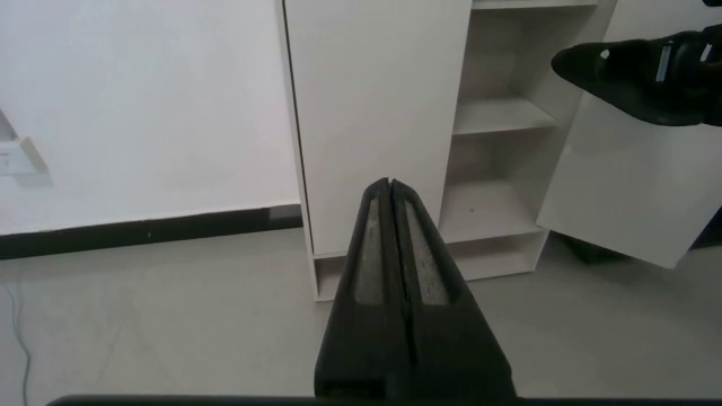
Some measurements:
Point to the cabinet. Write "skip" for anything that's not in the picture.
(372,113)

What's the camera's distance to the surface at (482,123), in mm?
598

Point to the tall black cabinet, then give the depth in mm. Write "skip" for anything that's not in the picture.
skip

